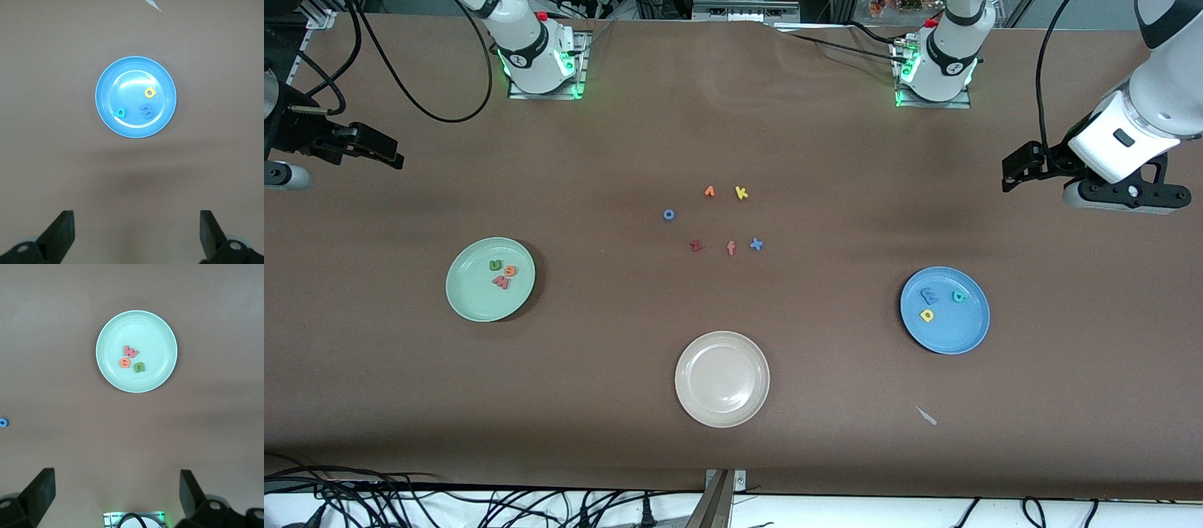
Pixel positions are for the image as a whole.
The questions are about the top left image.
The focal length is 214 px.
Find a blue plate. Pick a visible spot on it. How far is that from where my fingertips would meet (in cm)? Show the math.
Where the fingertips would meet: pixel (137, 214), depth ≈ 16.4 cm
Blue plate: pixel (122, 82), depth ≈ 53.2 cm
Forward = object depth - fingertip depth = 53.2 - 16.4 = 36.8 cm
Right of the fingertips ≈ -6.0 cm
Down from the fingertips ≈ -19.1 cm
Straight-line distance = sqrt(forward^2 + right^2 + down^2) = sqrt(36.8^2 + (-6.0)^2 + (-19.1)^2) = 41.9 cm
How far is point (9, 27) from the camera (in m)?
0.510
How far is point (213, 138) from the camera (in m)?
0.565
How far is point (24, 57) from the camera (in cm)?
52.2
